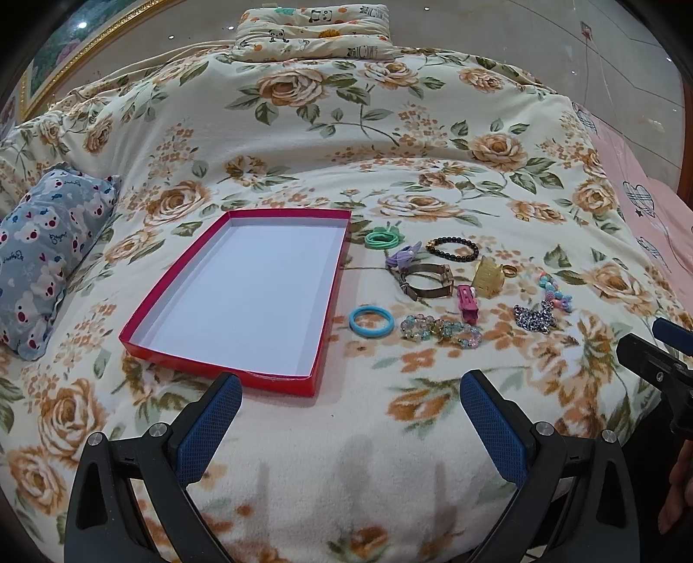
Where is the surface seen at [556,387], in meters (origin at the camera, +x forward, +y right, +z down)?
(0.162, 0.169, 0.075)

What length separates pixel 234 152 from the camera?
52.2 centimetres

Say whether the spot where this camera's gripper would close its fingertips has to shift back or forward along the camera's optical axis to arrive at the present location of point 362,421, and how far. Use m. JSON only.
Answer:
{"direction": "forward", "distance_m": 0.036}

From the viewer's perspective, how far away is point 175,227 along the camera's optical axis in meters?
0.470

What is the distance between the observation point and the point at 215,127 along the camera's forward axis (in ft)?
1.591

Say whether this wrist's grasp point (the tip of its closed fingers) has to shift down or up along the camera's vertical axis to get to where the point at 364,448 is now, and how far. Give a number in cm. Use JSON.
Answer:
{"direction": "down", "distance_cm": 6.1}

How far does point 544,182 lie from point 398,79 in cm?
48.5

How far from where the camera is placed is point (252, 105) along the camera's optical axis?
486 mm

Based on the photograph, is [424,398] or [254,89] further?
[254,89]

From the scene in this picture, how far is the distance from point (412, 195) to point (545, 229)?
0.264 meters

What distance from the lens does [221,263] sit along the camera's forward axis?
333mm

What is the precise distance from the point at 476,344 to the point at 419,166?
521 mm

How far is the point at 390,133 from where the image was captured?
57.3 centimetres

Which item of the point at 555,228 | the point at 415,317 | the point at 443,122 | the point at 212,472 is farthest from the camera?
the point at 443,122

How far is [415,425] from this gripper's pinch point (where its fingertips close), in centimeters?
7.1

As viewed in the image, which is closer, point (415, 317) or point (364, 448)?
point (364, 448)

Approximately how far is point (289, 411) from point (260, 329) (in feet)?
0.317

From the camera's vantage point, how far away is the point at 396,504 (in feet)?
0.391

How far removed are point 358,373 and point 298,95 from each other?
639 millimetres

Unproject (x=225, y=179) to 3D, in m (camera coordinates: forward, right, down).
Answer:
(0.541, -0.300, -0.277)

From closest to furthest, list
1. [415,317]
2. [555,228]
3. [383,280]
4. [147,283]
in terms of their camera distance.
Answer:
1. [415,317]
2. [383,280]
3. [147,283]
4. [555,228]

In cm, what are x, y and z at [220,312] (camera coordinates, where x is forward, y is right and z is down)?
(26.6, -14.2, 1.7)

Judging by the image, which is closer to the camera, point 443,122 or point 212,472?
point 212,472

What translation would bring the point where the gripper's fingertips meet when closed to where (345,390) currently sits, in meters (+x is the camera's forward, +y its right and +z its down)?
(0.063, -0.004, 0.036)

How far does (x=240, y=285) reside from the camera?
0.299m

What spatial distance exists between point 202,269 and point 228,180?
1.097ft

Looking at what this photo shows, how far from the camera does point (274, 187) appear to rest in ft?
1.800
